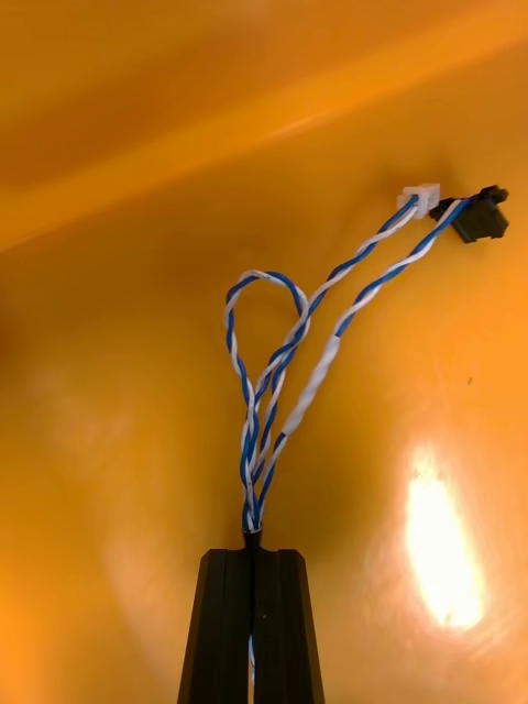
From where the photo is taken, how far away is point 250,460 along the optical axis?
0.106 metres

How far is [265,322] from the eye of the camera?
0.329 feet

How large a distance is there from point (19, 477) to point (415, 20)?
137mm

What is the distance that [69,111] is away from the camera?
0.093 m

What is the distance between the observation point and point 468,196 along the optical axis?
0.094m

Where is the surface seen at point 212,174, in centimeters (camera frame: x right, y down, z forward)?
(-0.9, -3.9, 9.5)

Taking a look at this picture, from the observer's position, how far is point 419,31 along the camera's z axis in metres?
0.089

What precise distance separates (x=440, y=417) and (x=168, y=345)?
0.067 m

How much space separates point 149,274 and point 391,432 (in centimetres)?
6.8

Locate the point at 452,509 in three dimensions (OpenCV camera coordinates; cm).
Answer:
(4.9, 3.9, 10.7)

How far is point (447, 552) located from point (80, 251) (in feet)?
0.380

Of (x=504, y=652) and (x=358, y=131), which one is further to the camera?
(x=504, y=652)

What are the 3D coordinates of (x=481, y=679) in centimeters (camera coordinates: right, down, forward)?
(6.1, 8.8, 11.6)

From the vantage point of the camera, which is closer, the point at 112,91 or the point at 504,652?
the point at 112,91

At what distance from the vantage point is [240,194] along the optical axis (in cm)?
9.5

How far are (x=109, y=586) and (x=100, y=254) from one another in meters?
0.085

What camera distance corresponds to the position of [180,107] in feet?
0.304

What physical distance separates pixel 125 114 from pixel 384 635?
0.143 m

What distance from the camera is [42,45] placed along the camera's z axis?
91mm

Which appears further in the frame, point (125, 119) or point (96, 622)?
point (96, 622)

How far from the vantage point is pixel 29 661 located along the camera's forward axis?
119 millimetres
